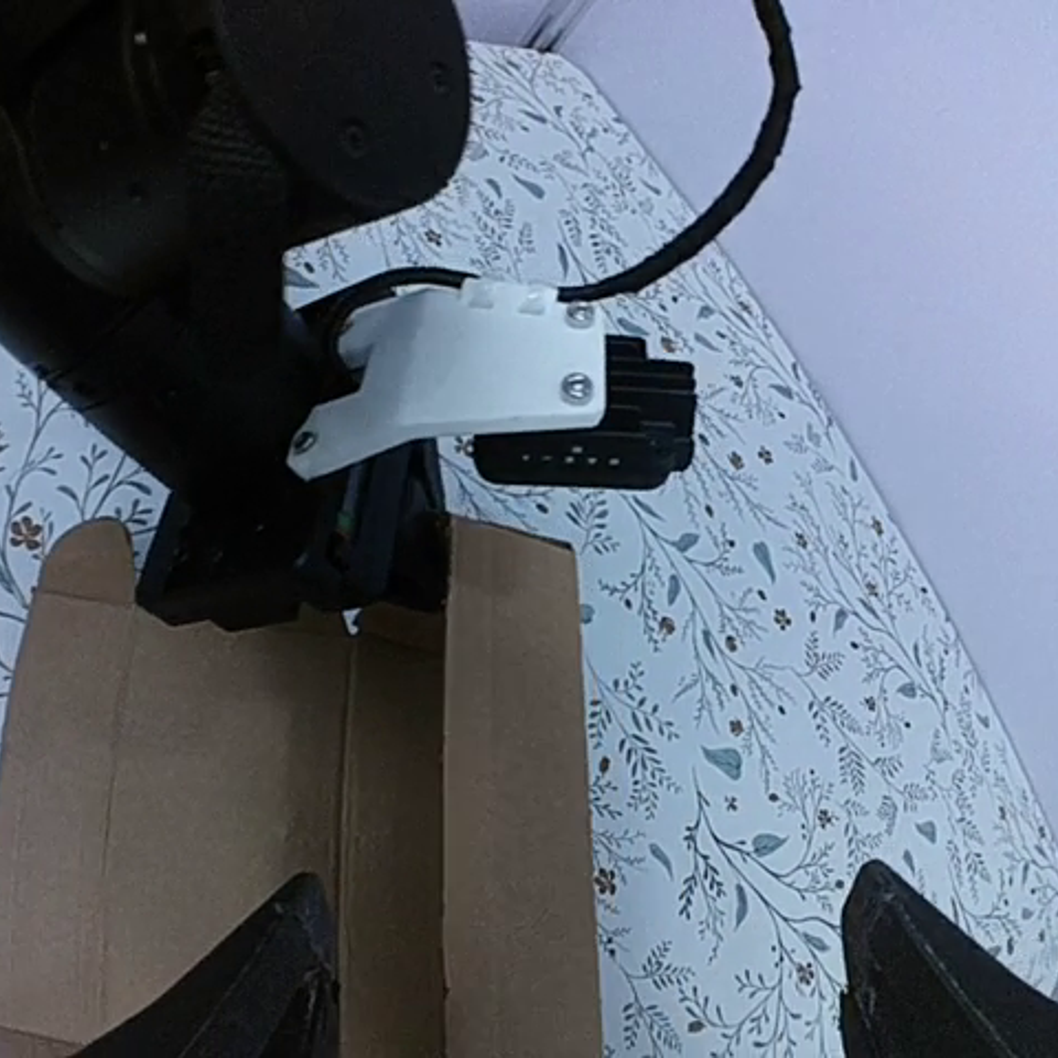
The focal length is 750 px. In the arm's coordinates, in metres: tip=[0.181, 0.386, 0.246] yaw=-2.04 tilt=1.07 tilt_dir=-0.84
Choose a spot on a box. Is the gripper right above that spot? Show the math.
Box: at (406, 761)
Where the gripper would land: (271, 902)
Gap right in the image ≈ 0.044 m
Gap up in the image ≈ 0.063 m
Image right, in the arm's axes = (cos(yaw), sin(yaw)) = (cos(-2.04), sin(-2.04)) = (-0.452, -0.892)
Image up, in the arm's axes = (-sin(yaw), cos(yaw)) = (0.892, -0.452)
Move = gap right * image right + gap up * image up = 0.044 * (-0.452, -0.892) + 0.063 * (0.892, -0.452) = (0.036, -0.068) m
Target = tip + move = (0.181, 0.386) + (0.036, -0.068) = (0.217, 0.318) m
Length of the move = sqrt(0.036^2 + (-0.068)^2) = 0.077 m
Lined up (within 0.02 m)? 0.077 >= 0.02, so no
